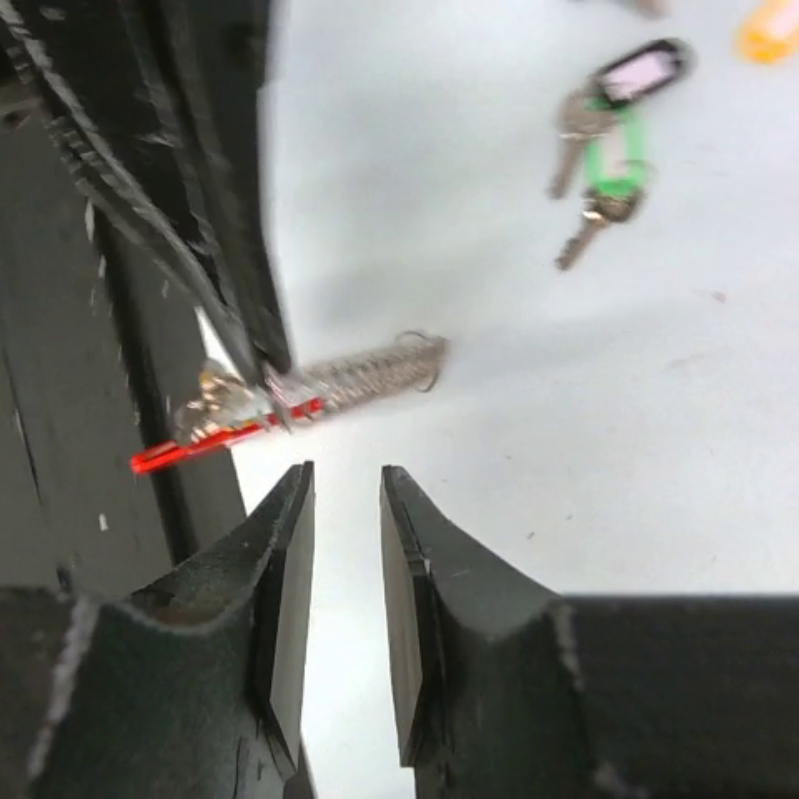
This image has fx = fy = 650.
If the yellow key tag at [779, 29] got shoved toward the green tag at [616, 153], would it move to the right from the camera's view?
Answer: no
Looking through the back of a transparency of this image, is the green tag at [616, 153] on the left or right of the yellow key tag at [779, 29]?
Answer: right
